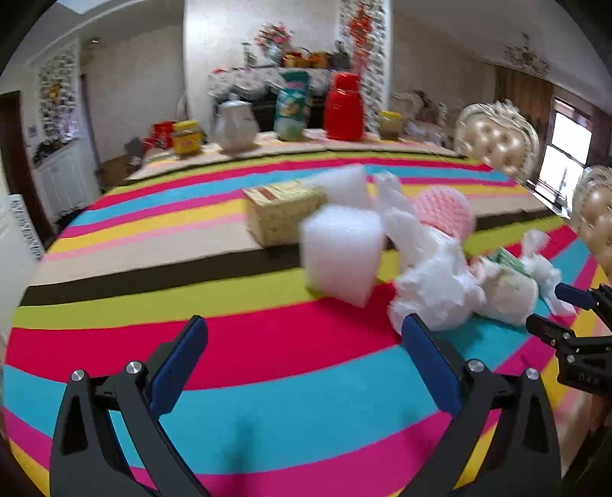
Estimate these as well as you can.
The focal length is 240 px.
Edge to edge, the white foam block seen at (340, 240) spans 66 mm.
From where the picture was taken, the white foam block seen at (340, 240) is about 179 mm away.
